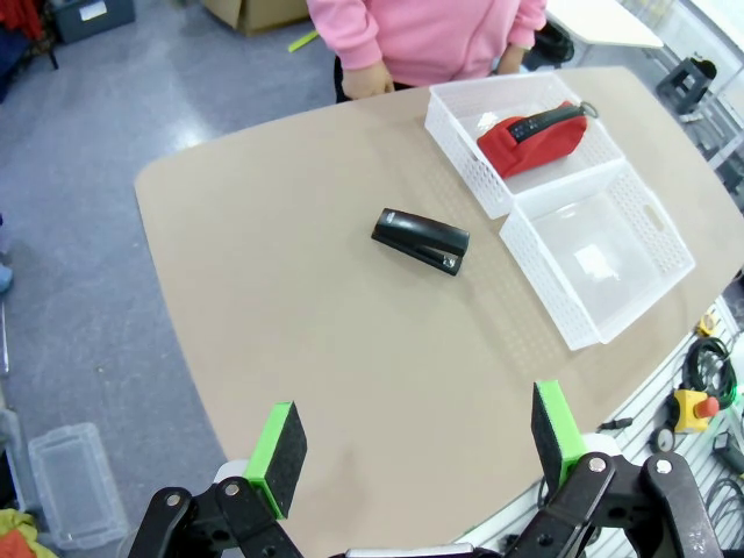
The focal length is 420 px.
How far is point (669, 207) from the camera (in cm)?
69.4
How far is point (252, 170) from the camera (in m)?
0.547
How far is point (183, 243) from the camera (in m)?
0.488
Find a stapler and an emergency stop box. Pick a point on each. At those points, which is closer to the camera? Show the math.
Stapler: pixel (421, 241), depth ≈ 50.0 cm
Emergency stop box: pixel (694, 408), depth ≈ 60.7 cm
Depths: 50.0 < 60.7
Closer to the camera: stapler
